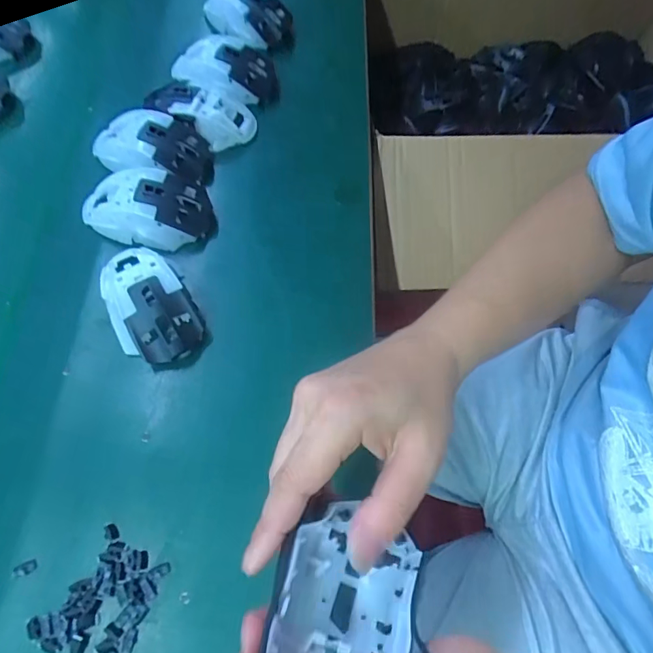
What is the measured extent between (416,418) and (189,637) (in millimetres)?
214

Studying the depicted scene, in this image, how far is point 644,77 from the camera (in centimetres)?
73.7

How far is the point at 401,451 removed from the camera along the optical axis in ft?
0.792

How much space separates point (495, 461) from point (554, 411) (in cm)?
7.3

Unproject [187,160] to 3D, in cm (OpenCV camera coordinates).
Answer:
(-14.0, -16.6, 46.1)

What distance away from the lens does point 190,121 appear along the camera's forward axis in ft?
1.545

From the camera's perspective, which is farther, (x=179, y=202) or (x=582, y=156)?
(x=582, y=156)

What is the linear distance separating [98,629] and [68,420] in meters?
0.148

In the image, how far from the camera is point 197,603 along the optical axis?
0.306m

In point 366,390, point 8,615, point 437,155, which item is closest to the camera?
point 366,390

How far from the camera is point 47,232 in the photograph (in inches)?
18.37

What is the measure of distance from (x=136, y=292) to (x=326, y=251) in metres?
0.170

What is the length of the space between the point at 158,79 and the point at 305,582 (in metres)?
0.611

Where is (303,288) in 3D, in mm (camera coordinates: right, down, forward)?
(-21, -35, 423)

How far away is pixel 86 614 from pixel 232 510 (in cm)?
10.8

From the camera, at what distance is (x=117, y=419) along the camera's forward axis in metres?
0.360

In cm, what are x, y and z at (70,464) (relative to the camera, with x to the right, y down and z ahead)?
(-19.2, 10.4, 34.4)

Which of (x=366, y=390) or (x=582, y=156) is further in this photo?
(x=582, y=156)

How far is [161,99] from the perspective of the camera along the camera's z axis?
48.5cm

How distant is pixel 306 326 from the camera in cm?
41.1

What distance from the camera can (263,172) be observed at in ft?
1.579

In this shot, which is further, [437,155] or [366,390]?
[437,155]

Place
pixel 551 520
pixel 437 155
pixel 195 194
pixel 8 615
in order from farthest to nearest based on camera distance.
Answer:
1. pixel 437 155
2. pixel 195 194
3. pixel 551 520
4. pixel 8 615
